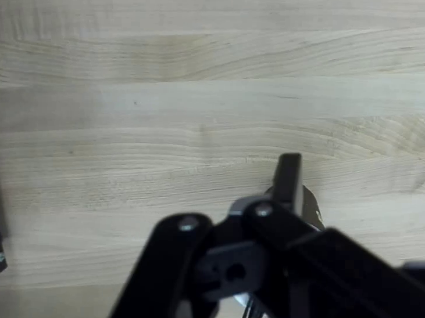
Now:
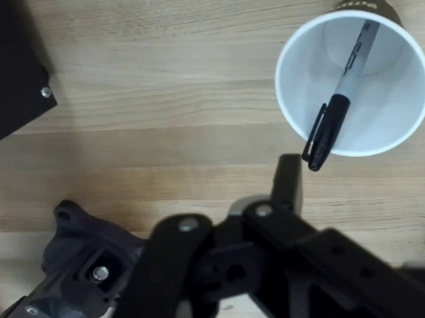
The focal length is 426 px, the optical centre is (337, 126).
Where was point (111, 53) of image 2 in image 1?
[70, 220]
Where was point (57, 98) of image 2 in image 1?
[8, 260]
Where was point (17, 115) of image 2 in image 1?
out of view
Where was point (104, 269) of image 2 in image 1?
out of view
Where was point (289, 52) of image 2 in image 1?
hidden
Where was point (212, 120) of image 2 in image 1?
hidden
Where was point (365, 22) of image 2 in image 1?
hidden
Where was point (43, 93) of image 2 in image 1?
out of view
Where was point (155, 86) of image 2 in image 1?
[106, 248]
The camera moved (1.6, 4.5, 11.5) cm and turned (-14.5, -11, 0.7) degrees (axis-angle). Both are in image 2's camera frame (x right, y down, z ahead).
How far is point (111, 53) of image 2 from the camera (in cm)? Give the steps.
In image 1: (70, 220)
Lens distortion: small
With the camera's turn undone = (70, 220) rotated by (14.5, 11, -0.7) degrees = (178, 109)
Shift in x = 178 - 111 = 67 px
Pixels from centre = 178 - 337 = -159 px
Depth = (focal length * move right - pixels from centre * move ahead) / shift = (426 * 1.6 - (-159) * 11.5) / 67 = (681.6 - (-1828.5)) / 67 = 2510.1 / 67 = 37.5 cm
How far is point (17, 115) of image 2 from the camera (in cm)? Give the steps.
In image 1: out of view, so can't triangulate
Depth ≈ 34.3 cm
